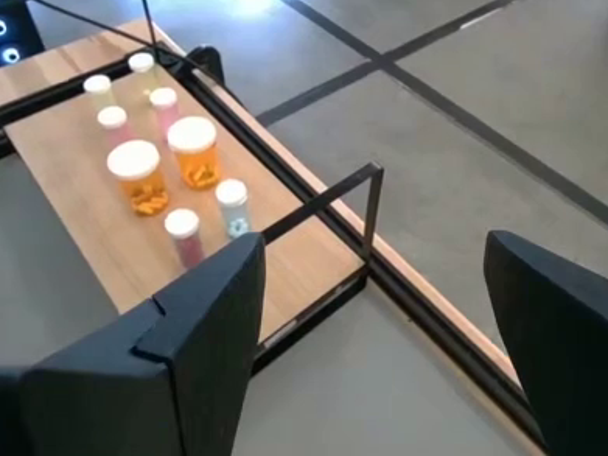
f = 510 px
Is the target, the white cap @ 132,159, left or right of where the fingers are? Left
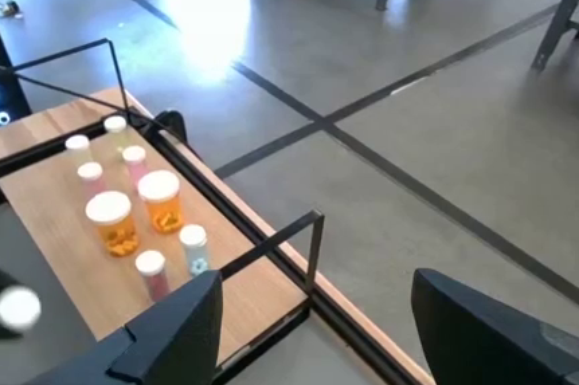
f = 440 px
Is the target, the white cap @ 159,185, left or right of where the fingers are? Left
